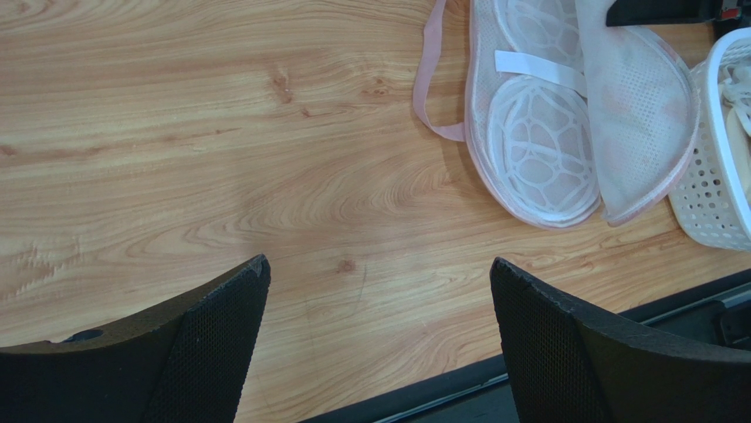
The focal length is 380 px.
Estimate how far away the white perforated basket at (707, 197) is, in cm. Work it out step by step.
Actual size ≈ 19.8 cm
Opposite edges: (709, 53), (709, 245)
Size in the image = 245 − 53 = 192 px
Depth = focal length × actual size ÷ size in the image = 380 × 19.8 ÷ 192 = 39.2 cm
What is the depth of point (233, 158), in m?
0.322
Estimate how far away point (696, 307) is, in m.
0.433
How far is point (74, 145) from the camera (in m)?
0.293
